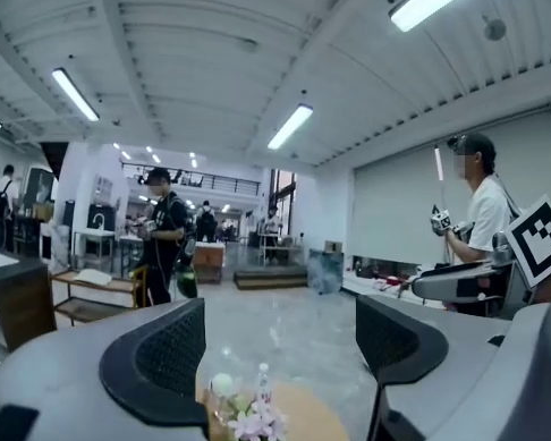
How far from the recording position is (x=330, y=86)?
1620mm

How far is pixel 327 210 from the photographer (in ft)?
12.267

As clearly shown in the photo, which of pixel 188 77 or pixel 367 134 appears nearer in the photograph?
pixel 188 77

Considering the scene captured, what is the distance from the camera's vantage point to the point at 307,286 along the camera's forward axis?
334.3 centimetres

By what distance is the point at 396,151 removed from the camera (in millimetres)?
2308

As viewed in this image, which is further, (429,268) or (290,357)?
(429,268)

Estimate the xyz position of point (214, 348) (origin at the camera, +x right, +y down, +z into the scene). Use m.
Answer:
(-0.545, 1.150, 1.294)

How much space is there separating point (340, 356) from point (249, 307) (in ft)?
4.456

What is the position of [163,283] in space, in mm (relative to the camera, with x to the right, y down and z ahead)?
(-906, 520, 1216)

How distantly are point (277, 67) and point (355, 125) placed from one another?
58.38 inches

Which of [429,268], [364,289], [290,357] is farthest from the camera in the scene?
[364,289]

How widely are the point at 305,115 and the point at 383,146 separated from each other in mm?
1494

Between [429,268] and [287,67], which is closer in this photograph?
[287,67]

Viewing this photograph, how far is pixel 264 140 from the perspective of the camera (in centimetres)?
298.1

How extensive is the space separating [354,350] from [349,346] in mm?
79

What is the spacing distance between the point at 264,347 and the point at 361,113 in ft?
9.972

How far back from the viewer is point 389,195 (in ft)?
8.379

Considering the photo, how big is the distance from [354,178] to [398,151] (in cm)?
107.7

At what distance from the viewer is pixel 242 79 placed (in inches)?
63.80

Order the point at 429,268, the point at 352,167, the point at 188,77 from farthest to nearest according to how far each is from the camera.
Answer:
1. the point at 352,167
2. the point at 429,268
3. the point at 188,77

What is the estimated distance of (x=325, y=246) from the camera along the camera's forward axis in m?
3.610

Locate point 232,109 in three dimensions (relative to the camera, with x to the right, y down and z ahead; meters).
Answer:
(-0.619, -1.595, 2.162)

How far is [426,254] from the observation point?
192.2 cm
